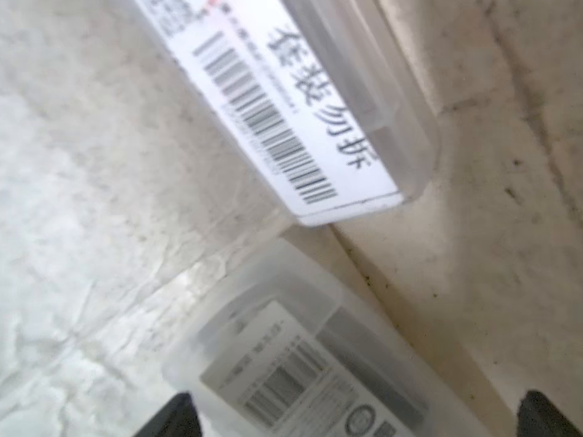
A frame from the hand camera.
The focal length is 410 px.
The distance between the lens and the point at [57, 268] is 109 millimetres.
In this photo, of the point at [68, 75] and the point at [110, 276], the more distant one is the point at [110, 276].
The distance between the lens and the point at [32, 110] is 91 millimetres.
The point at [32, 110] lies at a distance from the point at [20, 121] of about 3 millimetres.
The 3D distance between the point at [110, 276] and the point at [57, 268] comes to 11 millimetres.
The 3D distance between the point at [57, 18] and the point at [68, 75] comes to 10 millimetres.
